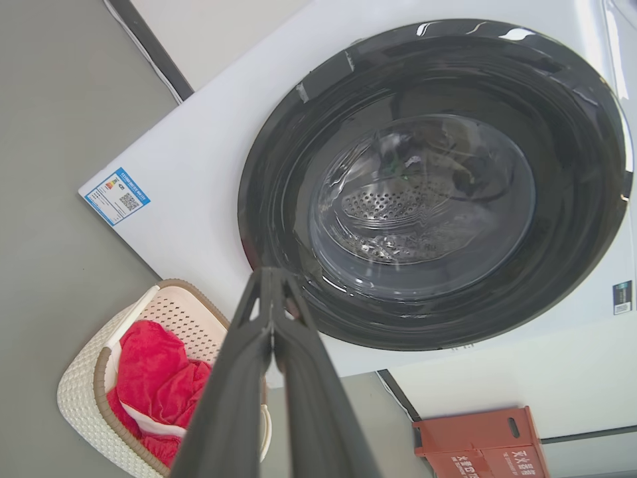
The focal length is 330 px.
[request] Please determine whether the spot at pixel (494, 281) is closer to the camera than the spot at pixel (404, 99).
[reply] No.
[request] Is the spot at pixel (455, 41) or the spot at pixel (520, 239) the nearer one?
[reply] The spot at pixel (455, 41), I think.
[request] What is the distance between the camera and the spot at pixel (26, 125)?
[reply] Maybe 47.7 cm.
